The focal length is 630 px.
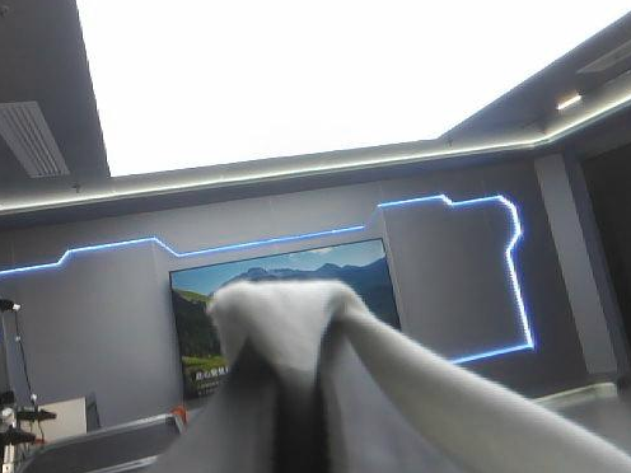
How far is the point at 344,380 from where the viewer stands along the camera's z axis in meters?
0.093

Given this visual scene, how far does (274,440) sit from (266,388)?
0.010m

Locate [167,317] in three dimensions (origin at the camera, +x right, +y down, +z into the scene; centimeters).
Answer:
(-105.8, 57.6, 450.4)

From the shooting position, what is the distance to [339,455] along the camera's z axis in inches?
2.99

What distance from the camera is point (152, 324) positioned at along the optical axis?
4.453 meters

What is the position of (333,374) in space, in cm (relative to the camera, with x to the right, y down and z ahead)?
(0.3, 2.0, 9.5)

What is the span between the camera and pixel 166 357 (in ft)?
14.469

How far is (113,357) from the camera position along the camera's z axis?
4310 mm

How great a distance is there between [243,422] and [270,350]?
2.1 centimetres

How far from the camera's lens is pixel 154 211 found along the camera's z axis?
4.753m

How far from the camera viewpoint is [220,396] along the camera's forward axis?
89mm

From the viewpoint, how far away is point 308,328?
0.357ft

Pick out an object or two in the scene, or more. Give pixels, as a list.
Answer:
- T-shirt (281, 309)
